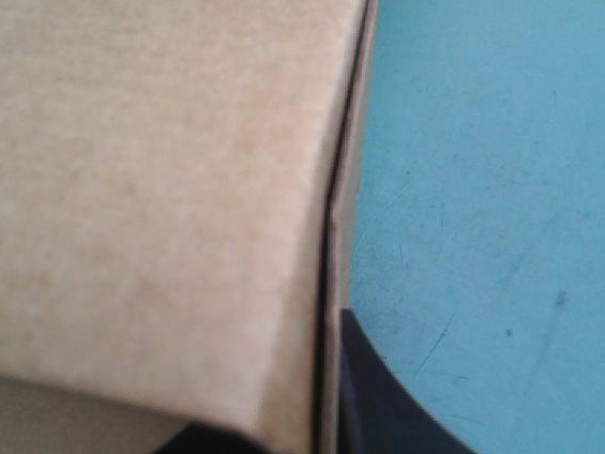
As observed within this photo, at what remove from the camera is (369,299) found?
0.319 metres

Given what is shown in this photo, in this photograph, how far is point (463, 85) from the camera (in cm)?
36.9

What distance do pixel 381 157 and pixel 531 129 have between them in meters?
0.102

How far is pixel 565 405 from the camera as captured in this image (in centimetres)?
29.4

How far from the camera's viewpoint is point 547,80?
36.7 cm

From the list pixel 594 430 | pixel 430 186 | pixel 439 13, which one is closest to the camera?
pixel 594 430

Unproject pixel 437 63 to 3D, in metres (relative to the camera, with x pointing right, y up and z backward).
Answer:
(0.097, 0.117, -0.376)

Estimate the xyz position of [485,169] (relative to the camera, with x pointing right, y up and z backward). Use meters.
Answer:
(0.120, 0.037, -0.345)

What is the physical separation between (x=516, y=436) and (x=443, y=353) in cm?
5.5

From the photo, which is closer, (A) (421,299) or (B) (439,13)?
(A) (421,299)

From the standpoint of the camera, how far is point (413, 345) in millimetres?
309

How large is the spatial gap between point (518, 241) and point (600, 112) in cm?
11.2

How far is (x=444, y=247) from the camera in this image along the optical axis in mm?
328

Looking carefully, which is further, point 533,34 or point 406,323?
point 533,34

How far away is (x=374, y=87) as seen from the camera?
1.221ft

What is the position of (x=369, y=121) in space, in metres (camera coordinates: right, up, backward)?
(0.046, 0.073, -0.362)

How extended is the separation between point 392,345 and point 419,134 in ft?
0.466

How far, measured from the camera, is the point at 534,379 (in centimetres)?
29.9

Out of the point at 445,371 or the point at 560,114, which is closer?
the point at 445,371

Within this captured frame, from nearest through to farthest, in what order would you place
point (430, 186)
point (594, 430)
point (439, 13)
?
1. point (594, 430)
2. point (430, 186)
3. point (439, 13)

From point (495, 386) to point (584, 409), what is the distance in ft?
0.156

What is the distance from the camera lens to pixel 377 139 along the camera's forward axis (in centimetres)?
35.7

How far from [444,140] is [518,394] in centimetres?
16.3
